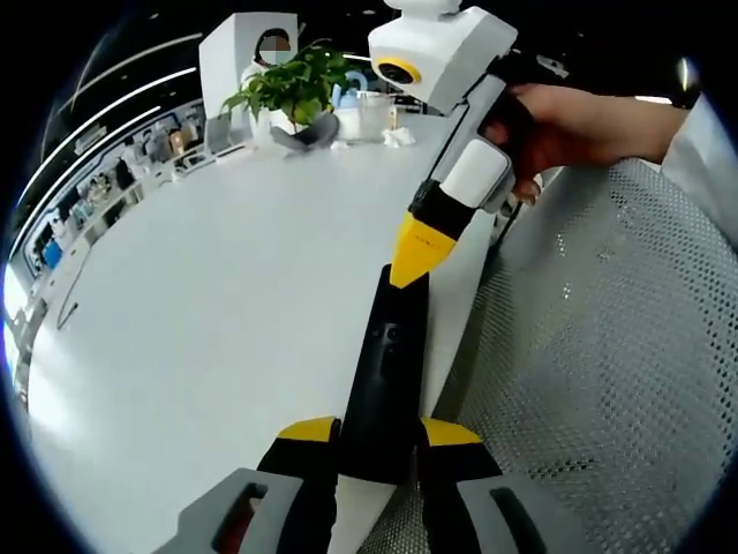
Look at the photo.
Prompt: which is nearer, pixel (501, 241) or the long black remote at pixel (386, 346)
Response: the long black remote at pixel (386, 346)

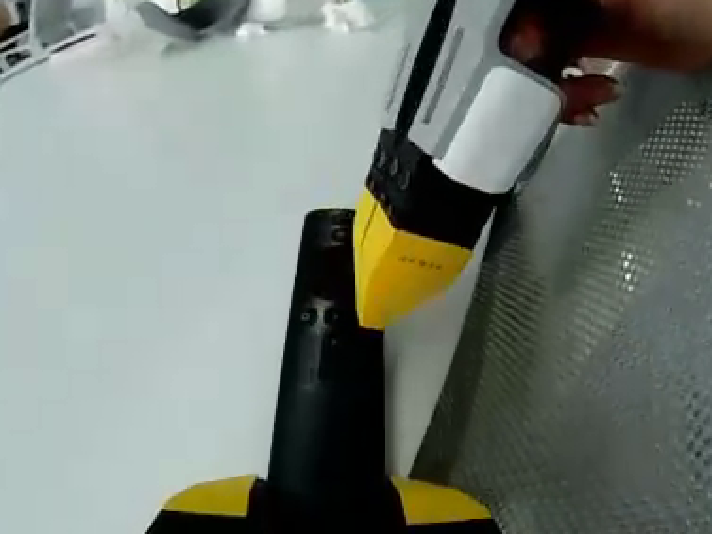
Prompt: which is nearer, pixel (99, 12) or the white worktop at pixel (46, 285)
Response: the white worktop at pixel (46, 285)

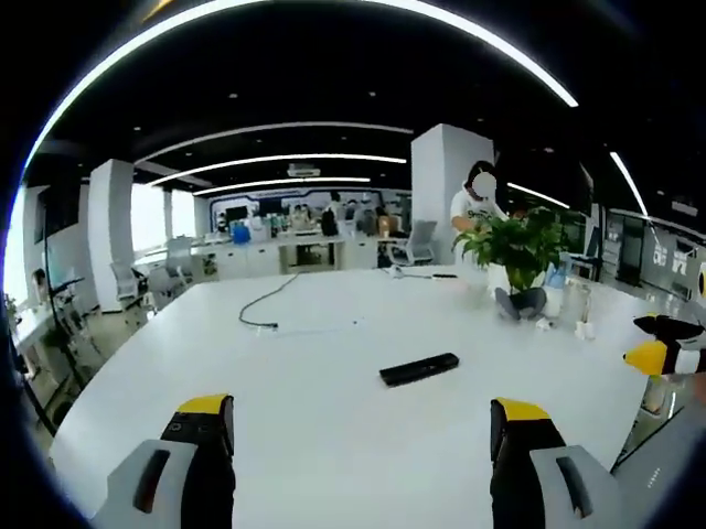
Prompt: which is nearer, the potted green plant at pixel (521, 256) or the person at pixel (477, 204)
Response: the potted green plant

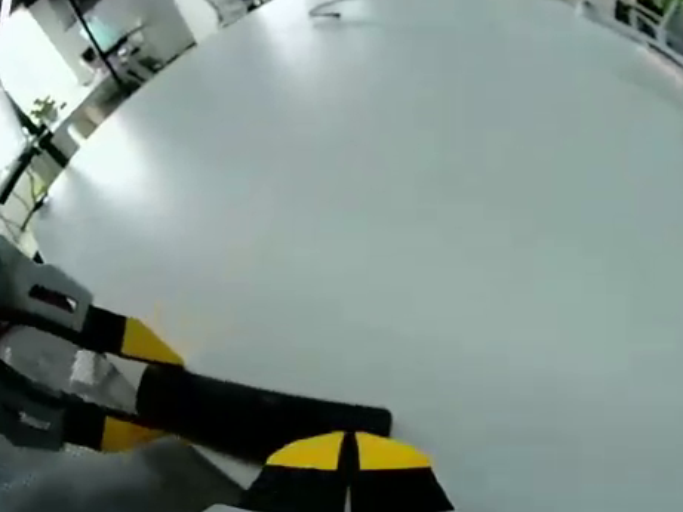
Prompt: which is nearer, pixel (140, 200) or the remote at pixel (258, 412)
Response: the remote at pixel (258, 412)

